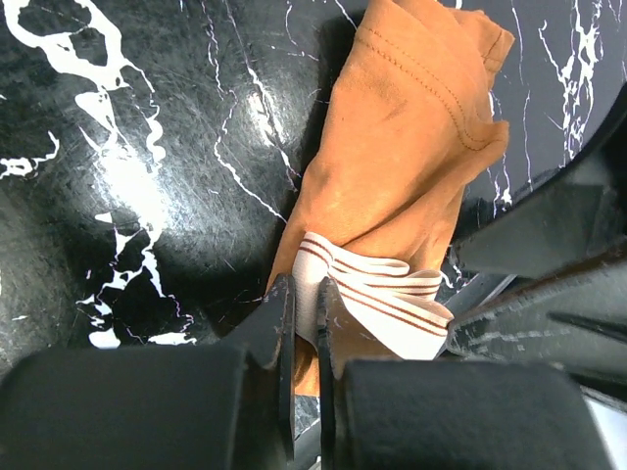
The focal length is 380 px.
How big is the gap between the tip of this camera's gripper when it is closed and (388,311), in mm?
37

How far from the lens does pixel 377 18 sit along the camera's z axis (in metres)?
0.144

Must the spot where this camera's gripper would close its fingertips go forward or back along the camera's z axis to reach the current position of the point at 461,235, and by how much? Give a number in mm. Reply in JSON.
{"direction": "forward", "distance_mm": 74}

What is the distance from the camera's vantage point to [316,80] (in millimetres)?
155

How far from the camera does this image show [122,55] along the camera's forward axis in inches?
4.55

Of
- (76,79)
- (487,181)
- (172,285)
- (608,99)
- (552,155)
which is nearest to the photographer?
(76,79)

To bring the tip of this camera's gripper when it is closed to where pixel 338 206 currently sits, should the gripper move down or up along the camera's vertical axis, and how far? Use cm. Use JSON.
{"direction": "up", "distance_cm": 3.2}

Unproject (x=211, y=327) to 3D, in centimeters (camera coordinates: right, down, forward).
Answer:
(-3.9, 3.4, 14.4)

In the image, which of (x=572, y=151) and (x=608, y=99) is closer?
(x=572, y=151)

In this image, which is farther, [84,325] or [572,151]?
[572,151]

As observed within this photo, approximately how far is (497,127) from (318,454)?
181mm

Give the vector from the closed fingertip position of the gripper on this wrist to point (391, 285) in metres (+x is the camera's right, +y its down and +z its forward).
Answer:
(0.035, 0.001, 0.016)

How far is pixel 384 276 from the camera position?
6.51 inches

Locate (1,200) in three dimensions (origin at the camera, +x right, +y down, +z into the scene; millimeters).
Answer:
(-86, -11, 104)

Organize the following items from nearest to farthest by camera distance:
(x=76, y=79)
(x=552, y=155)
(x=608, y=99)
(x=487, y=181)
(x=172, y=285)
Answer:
(x=76, y=79) → (x=172, y=285) → (x=487, y=181) → (x=552, y=155) → (x=608, y=99)

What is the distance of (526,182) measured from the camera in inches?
10.04

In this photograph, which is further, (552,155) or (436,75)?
(552,155)

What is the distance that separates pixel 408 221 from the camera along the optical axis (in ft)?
0.548

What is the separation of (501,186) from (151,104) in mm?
206

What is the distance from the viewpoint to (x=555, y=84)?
26.0 centimetres

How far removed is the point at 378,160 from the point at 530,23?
0.166 metres

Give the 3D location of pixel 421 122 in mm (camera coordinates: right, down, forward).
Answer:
(44, -48, 156)

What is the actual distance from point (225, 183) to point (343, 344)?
8.0cm

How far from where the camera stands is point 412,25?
0.473 feet

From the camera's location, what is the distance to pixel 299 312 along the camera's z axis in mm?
142

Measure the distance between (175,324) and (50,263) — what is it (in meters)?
0.044

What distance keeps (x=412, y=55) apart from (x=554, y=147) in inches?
7.12
